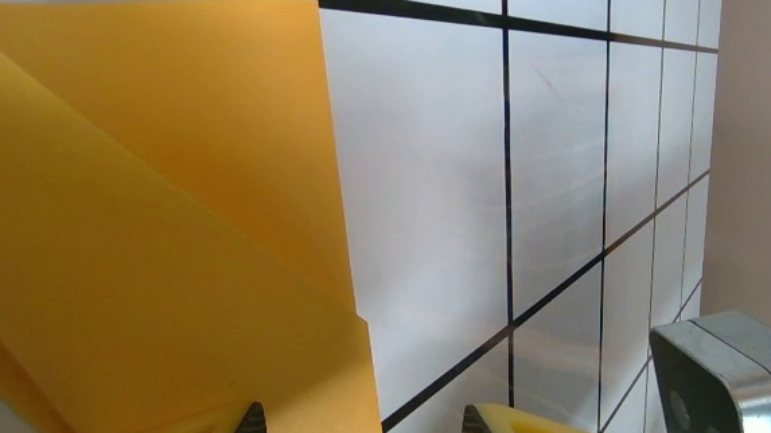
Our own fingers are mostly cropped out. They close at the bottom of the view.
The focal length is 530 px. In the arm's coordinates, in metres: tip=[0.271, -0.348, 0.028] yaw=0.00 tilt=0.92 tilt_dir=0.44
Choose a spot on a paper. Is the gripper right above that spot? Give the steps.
Paper: at (128, 229)
Spot straight below the gripper: (313, 407)
Error right in the picture: about -0.031 m
Error up in the picture: about 0.036 m
Picture right, in the arm's axes = (cos(yaw), sin(yaw)) = (cos(0.00), sin(0.00)) = (1.000, 0.000)
Picture up, in the arm's axes = (-sin(yaw), cos(yaw)) = (0.000, 1.000)
Move = error right * picture right + error up * picture up = -0.031 * (1.000, 0.000) + 0.036 * (0.000, 1.000) = (-0.031, 0.036) m
New position = tip + move = (0.271, -0.348) + (-0.031, 0.036) = (0.240, -0.312) m
Distance to move = sqrt((-0.031)^2 + 0.036^2) = 0.048 m
Lined up (within 0.02 m)? 0.048 >= 0.02, so no
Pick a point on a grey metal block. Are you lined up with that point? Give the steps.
Grey metal block: at (728, 405)
Spot straight below the gripper: (313, 407)
Error right in the picture: about 0.071 m
Error up in the picture: about -0.007 m
Picture right, in the arm's axes = (cos(yaw), sin(yaw)) = (cos(0.00), sin(0.00)) = (1.000, 0.000)
Picture up, in the arm's axes = (-sin(yaw), cos(yaw)) = (0.000, 1.000)
Move = error right * picture right + error up * picture up = 0.071 * (1.000, 0.000) + (-0.007) * (0.000, 1.000) = (0.071, -0.007) m
New position = tip + move = (0.271, -0.348) + (0.071, -0.007) = (0.342, -0.355) m
Distance to move = sqrt(0.071^2 + (-0.007)^2) = 0.071 m
Lined up (within 0.02 m)? 0.071 >= 0.02, so no
